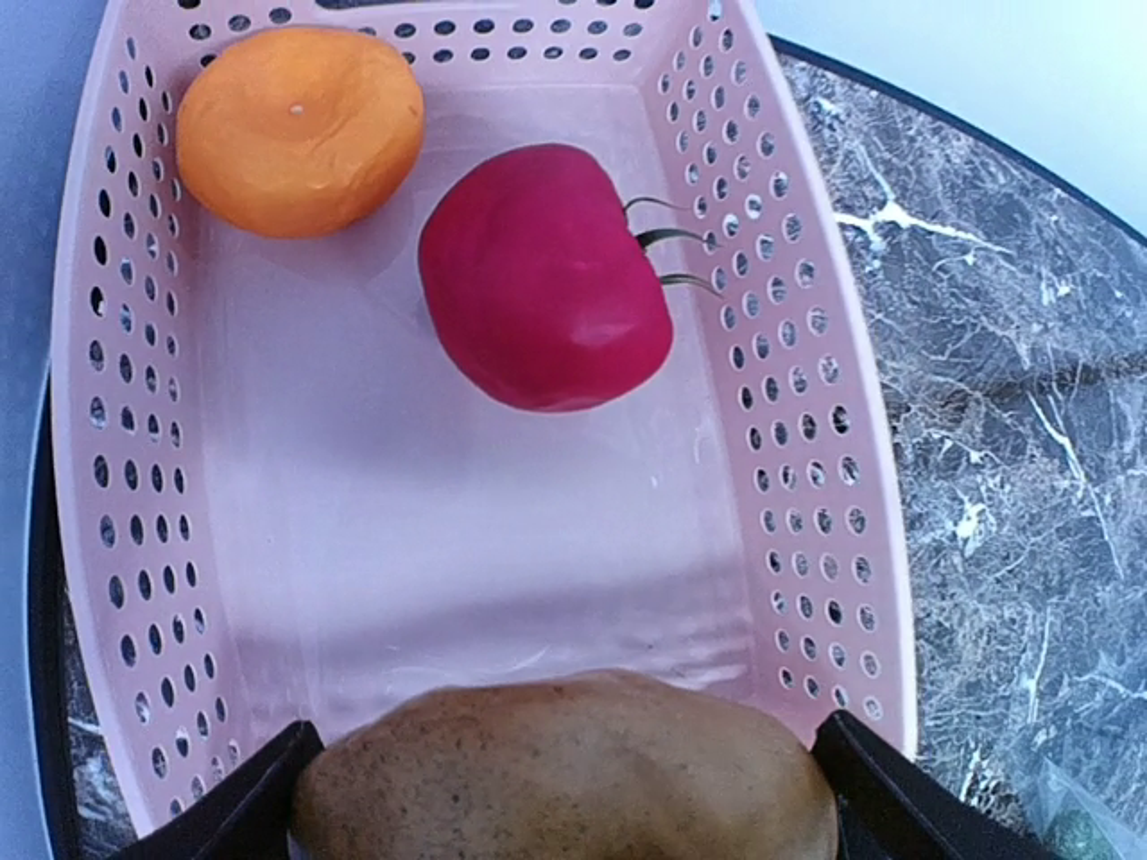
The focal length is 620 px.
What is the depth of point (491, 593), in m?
0.206
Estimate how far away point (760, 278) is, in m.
0.190
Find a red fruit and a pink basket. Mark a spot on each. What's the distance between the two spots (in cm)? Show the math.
Red fruit: pixel (547, 305), depth ≈ 14.7 cm
Pink basket: pixel (316, 533), depth ≈ 19.5 cm
Offset in the image plane ≈ 10.2 cm
Depth offset = 19.5 - 14.7 = 4.8 cm
Straight-line distance = √(offset in the image plane² + depth offset²) = √(10.2² + 4.8²) = 11.3 cm
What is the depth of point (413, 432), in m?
0.204
